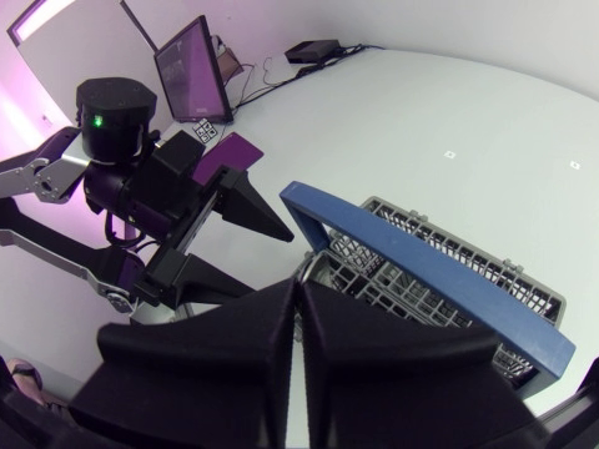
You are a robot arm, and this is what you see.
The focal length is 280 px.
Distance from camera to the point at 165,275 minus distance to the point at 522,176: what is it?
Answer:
approx. -148mm
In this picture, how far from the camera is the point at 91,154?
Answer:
approx. 181mm
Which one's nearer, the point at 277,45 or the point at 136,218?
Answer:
the point at 136,218
